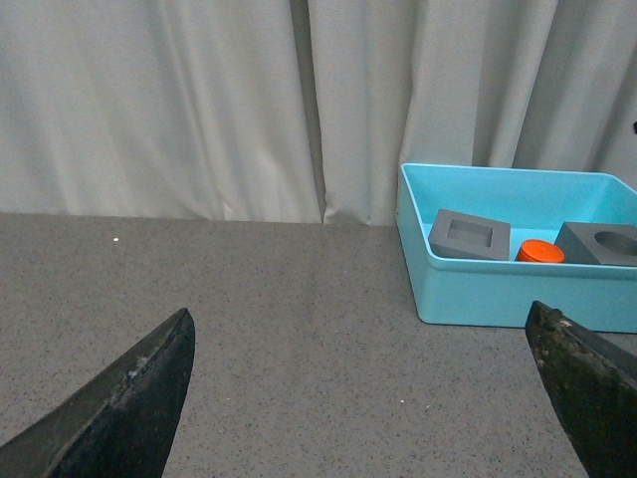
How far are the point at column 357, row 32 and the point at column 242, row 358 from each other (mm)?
410

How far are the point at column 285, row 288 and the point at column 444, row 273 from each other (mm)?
204

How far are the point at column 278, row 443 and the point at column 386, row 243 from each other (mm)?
347

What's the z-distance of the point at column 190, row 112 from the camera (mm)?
571

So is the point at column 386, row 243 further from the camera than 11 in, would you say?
yes

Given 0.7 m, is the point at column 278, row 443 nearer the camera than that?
yes

